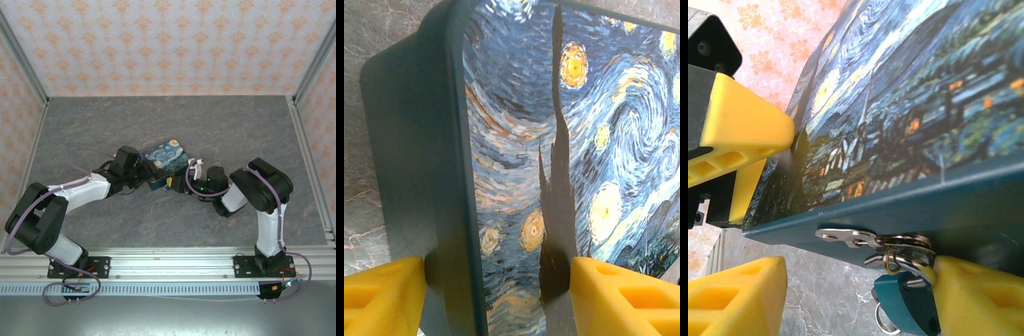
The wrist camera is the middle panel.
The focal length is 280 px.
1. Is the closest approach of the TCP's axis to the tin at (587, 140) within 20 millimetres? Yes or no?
no
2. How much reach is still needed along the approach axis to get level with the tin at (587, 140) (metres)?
around 0.011 metres
